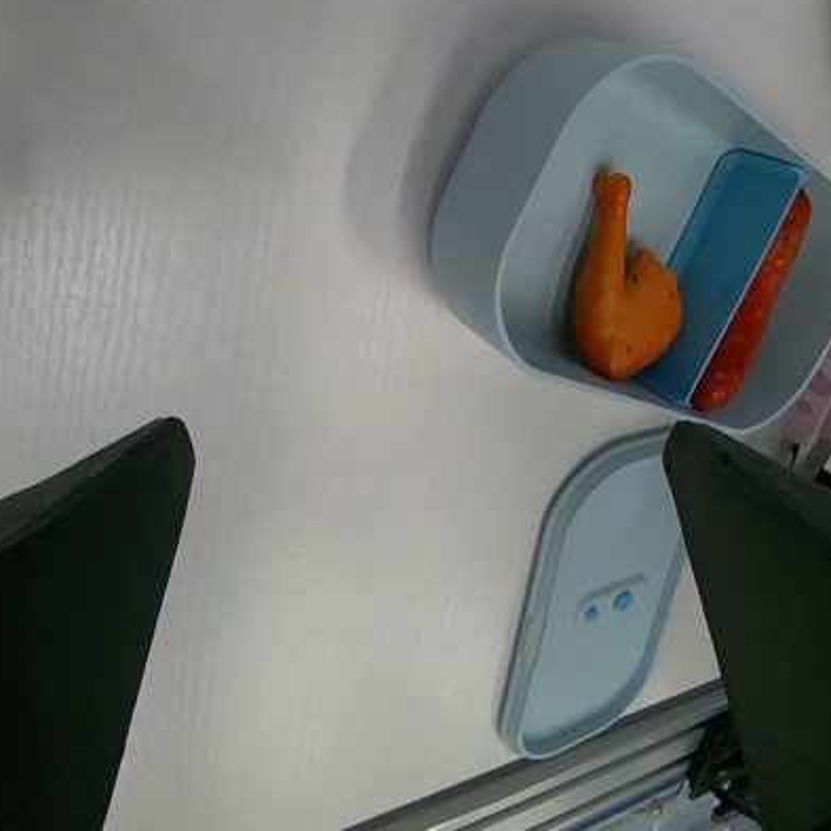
Is the red sausage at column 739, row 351 located right of the jaws in this frame?
(a) Yes
(b) No
a
To end up at the lid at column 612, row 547, should the red sausage be nudged left or right?
(a) right
(b) left
b
Toward the lid, does the red sausage need to move up or down in the image?
(a) up
(b) down
b
